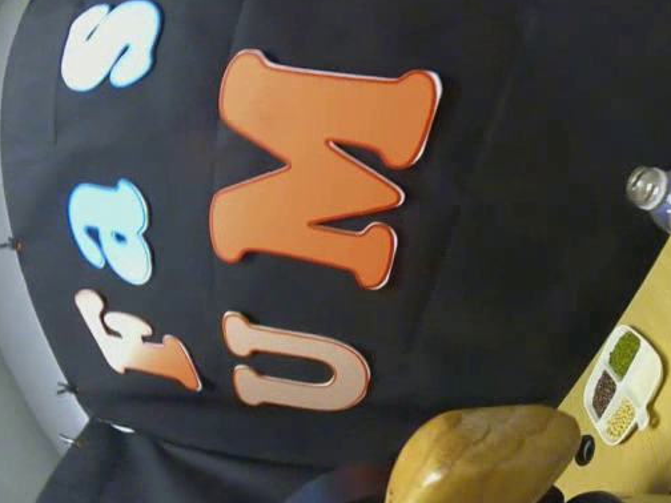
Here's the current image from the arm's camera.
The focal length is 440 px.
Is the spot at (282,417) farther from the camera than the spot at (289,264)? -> Yes
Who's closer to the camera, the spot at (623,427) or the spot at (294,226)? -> The spot at (623,427)
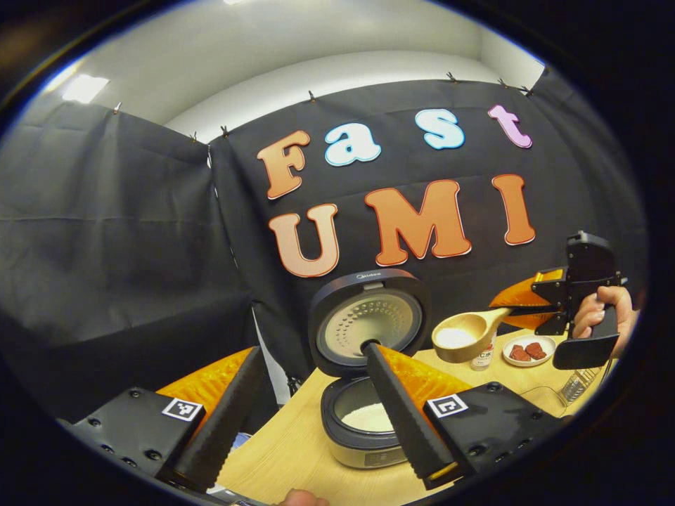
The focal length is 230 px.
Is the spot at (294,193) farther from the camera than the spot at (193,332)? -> Yes
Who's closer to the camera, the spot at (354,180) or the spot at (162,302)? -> The spot at (162,302)
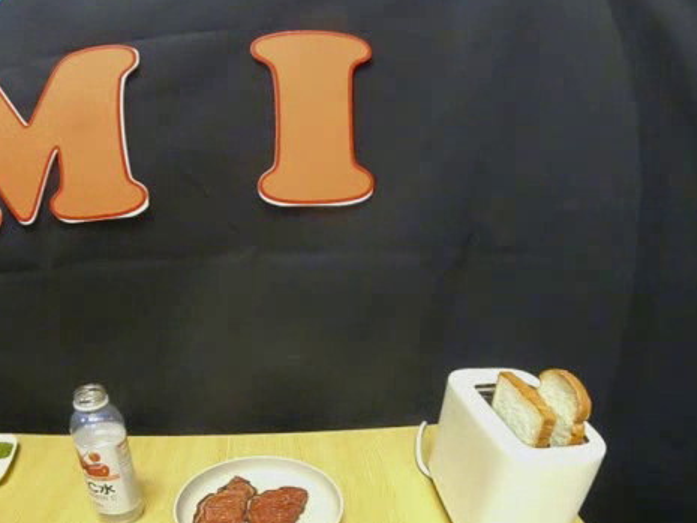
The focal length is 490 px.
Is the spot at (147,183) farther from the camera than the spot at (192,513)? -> Yes
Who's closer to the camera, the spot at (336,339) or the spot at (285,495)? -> The spot at (285,495)
